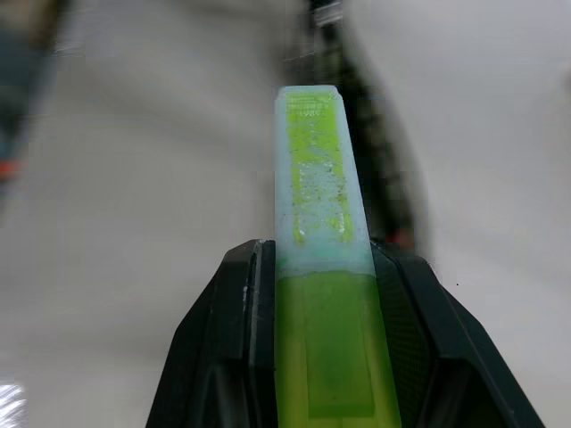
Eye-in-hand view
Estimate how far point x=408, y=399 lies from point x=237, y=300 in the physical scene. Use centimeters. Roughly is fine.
4cm
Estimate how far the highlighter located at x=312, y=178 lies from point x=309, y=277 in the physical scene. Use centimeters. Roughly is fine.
3cm
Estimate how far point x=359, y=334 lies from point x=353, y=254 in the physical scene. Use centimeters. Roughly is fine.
2cm
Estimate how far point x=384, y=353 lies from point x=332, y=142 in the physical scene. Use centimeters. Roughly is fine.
6cm
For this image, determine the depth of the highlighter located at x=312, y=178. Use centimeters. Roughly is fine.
10cm
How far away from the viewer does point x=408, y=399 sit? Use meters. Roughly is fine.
0.06m
